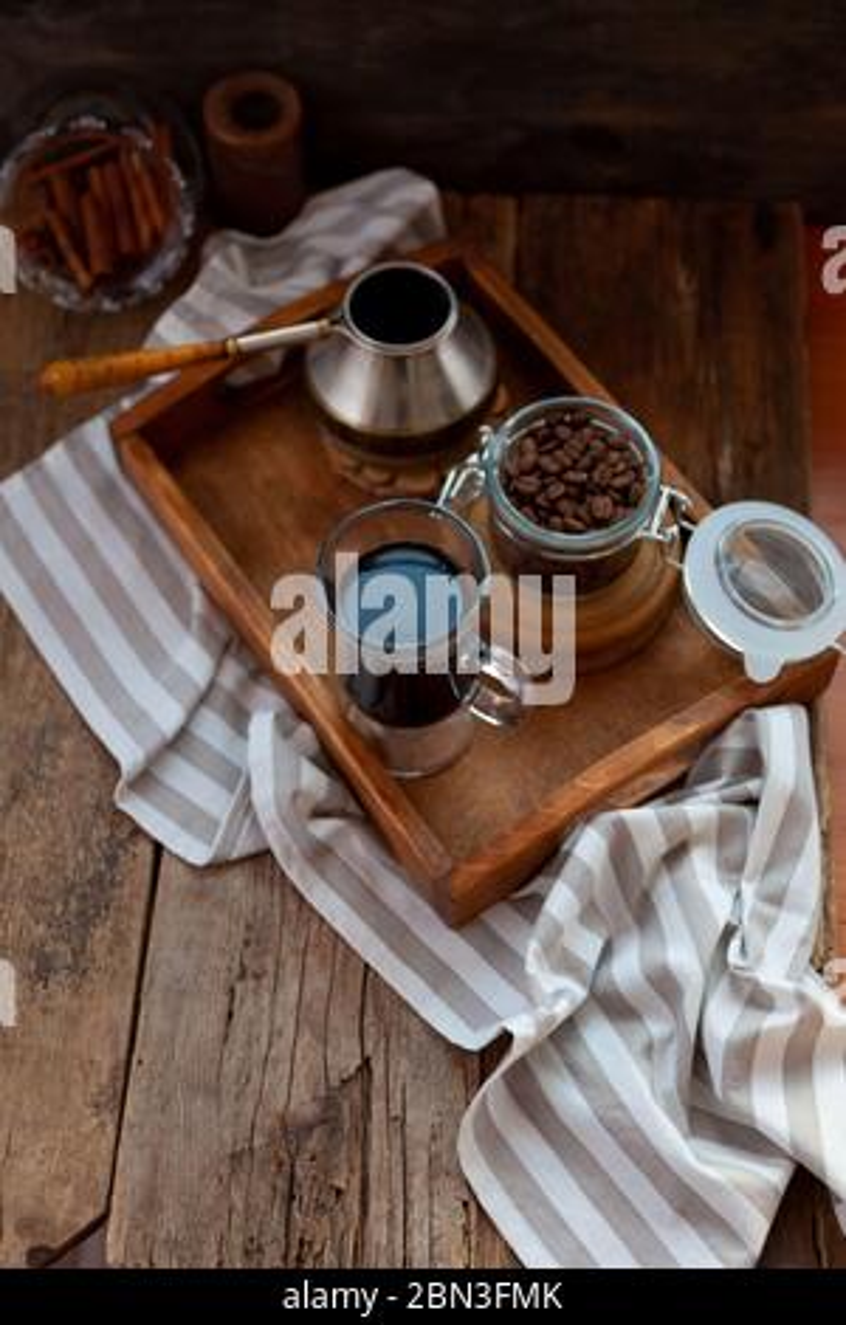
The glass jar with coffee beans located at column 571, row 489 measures 0.09 m across.
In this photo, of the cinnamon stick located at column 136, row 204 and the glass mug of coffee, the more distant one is the cinnamon stick.
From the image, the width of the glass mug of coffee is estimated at 0.07 m.
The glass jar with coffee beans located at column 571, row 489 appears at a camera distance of 1.37 m.
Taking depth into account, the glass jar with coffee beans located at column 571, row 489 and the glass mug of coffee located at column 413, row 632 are 0.11 m apart.
